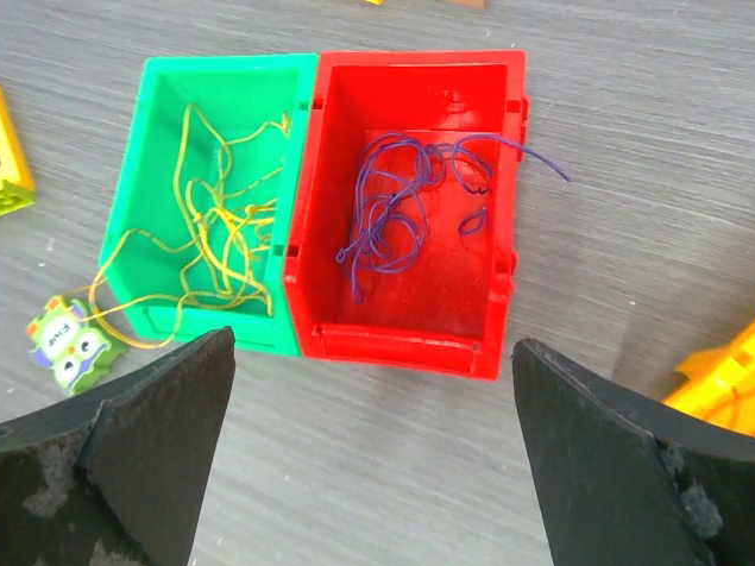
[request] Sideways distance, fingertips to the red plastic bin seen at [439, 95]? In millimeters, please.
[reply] 38 mm to the right.
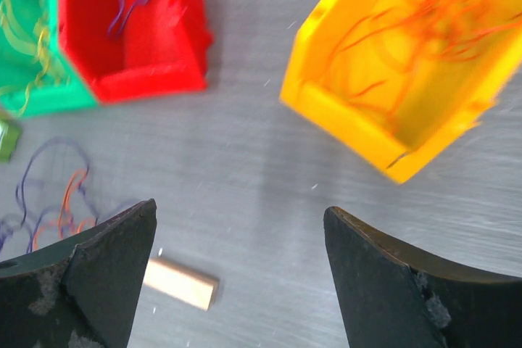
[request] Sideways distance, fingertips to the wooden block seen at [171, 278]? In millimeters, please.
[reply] 70 mm to the left.
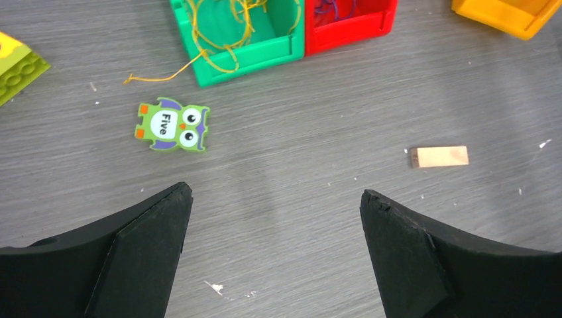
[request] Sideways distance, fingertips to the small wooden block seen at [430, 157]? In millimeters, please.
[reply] 191 mm to the right.
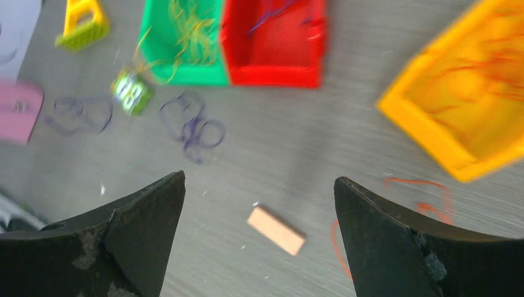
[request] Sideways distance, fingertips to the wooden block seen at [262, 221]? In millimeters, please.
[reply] 2 mm to the right.
